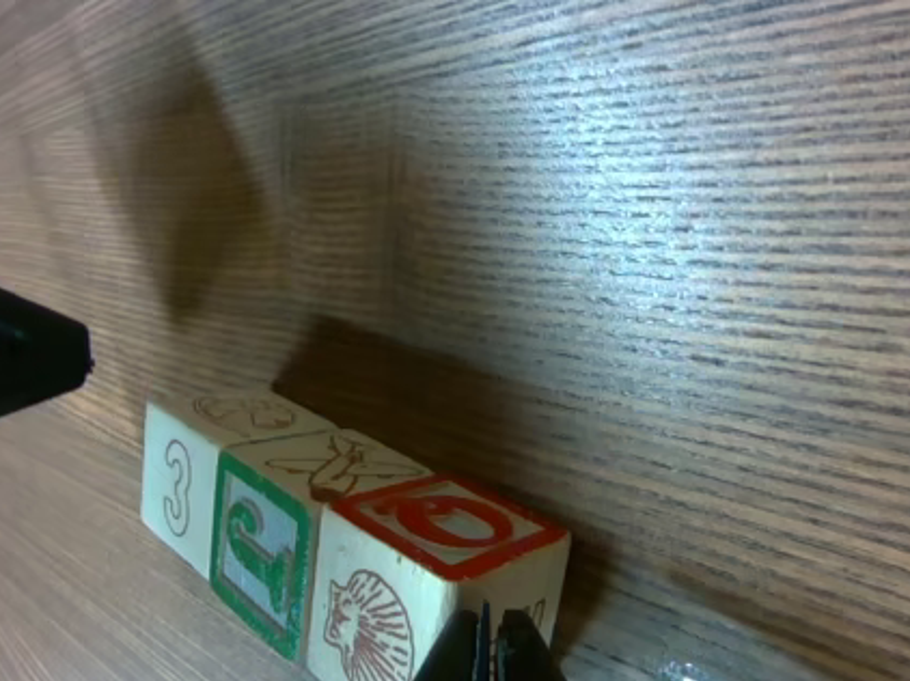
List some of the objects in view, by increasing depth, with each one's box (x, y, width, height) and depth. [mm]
- wooden alphabet block: [209, 429, 220, 230], 119 mm
- wooden alphabet block: [140, 392, 194, 186], 138 mm

